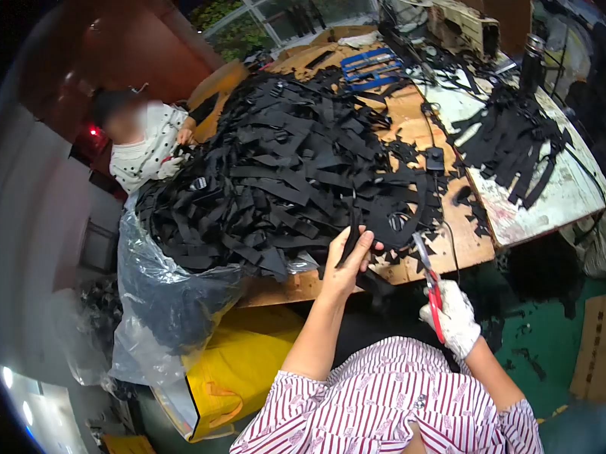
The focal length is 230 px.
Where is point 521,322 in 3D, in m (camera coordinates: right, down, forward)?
(1.037, 0.466, 0.678)

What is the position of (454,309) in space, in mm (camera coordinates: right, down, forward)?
(241, 134, 301)

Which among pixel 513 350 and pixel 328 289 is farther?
pixel 513 350

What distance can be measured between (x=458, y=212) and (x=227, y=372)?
0.837 metres

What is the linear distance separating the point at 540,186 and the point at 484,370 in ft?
1.477

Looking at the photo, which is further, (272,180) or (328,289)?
(272,180)

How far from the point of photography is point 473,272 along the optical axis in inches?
35.36

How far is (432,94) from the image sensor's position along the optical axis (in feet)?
1.869

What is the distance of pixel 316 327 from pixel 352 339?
0.579 feet

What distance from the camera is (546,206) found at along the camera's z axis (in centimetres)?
31.4

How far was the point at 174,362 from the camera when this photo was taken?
21.62 inches

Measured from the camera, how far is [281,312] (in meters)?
1.096

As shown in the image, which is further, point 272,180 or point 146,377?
point 146,377

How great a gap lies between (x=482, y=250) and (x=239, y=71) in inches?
94.53

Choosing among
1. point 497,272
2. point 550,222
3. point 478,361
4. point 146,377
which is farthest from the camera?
point 497,272

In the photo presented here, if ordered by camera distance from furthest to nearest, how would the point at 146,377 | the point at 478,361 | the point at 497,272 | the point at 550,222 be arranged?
the point at 497,272, the point at 146,377, the point at 550,222, the point at 478,361

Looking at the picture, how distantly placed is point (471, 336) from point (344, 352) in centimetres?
29.8

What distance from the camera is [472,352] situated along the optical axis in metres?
0.259

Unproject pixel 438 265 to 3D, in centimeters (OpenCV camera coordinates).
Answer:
(28.3, 8.1, 42.6)

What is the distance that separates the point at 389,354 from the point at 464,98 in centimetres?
75.1

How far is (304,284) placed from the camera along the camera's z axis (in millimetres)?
567

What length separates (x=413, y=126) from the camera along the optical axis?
0.573 meters

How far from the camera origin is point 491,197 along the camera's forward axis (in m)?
0.401
